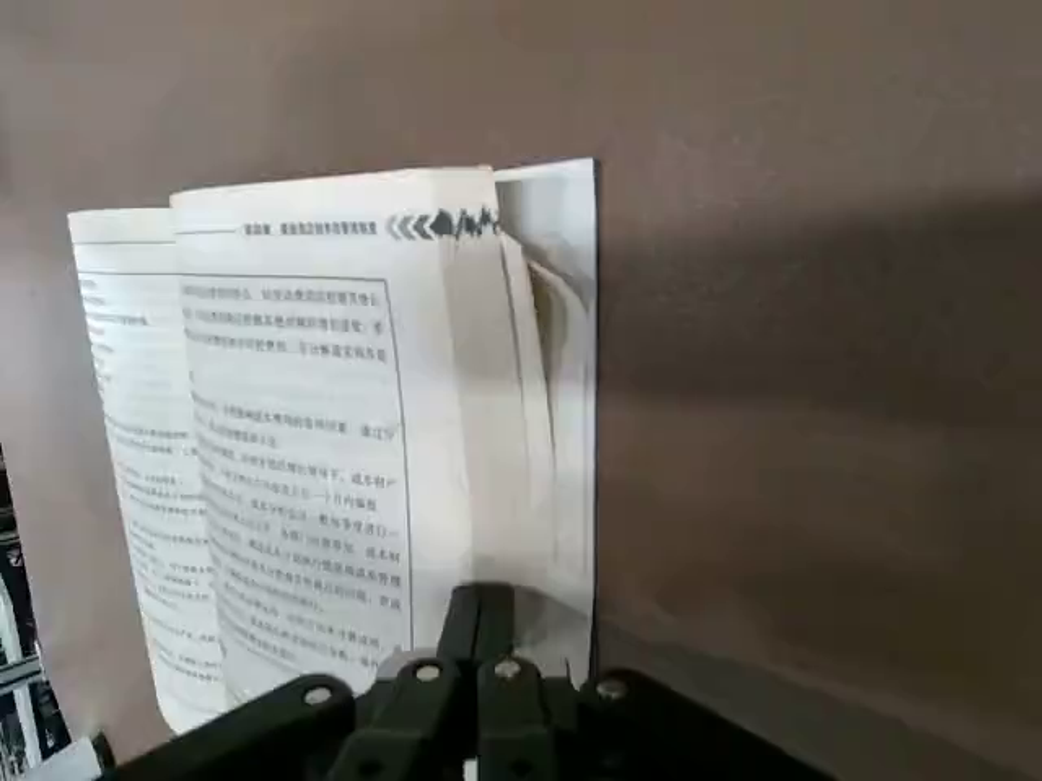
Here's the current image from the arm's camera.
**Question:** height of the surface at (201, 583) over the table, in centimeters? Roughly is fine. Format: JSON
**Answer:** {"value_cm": 3}

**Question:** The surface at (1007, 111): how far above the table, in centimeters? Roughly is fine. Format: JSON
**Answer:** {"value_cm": 0}

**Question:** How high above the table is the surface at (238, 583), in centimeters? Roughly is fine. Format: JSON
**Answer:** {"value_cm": 3}

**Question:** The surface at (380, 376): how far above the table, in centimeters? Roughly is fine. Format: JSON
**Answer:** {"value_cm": 2}

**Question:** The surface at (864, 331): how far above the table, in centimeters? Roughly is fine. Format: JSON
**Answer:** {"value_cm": 0}

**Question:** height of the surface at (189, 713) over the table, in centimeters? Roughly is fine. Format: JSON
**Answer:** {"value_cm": 4}

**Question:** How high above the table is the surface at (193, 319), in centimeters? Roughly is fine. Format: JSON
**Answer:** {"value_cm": 3}

